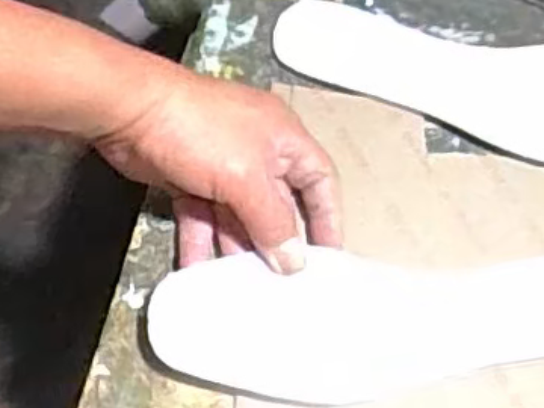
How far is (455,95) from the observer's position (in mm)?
500

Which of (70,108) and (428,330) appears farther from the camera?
(428,330)

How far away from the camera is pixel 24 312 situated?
3.978 feet

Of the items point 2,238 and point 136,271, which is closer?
point 136,271

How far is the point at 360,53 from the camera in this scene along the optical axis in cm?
51.2

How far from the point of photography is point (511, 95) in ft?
1.644

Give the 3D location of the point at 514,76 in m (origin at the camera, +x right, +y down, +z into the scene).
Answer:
(0.142, -0.075, 0.507)

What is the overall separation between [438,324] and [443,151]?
0.101 meters

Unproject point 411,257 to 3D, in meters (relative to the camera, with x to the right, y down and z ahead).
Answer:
(0.076, 0.029, 0.472)

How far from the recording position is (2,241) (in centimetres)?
124.8

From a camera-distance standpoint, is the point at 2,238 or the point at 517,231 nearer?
the point at 517,231

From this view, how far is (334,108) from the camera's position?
19.78 inches

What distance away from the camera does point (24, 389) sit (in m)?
1.171

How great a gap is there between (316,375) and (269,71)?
0.180 metres

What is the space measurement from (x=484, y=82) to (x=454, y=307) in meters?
0.136

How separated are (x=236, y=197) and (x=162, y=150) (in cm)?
4.3

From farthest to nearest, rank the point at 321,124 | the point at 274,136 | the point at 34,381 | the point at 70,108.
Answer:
the point at 34,381
the point at 321,124
the point at 274,136
the point at 70,108

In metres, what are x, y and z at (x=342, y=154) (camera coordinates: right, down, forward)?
(0.040, -0.028, 0.497)

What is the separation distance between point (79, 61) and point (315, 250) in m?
0.157

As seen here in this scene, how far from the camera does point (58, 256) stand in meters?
1.230

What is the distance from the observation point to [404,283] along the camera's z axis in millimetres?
466

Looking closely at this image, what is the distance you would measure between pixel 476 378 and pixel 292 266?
0.365 feet

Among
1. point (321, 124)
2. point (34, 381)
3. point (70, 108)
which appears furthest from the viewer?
point (34, 381)
